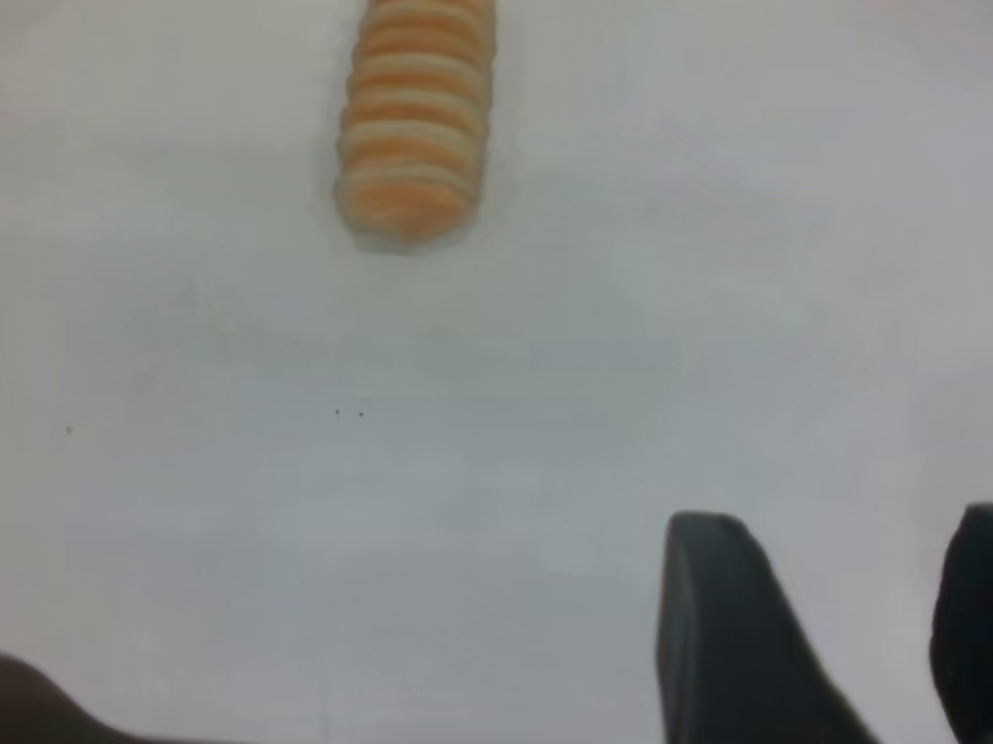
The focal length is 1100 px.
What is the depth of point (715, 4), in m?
0.548
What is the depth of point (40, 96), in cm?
50.5
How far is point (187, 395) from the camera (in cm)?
44.6
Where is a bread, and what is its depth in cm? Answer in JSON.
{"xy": [411, 145], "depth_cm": 45.4}
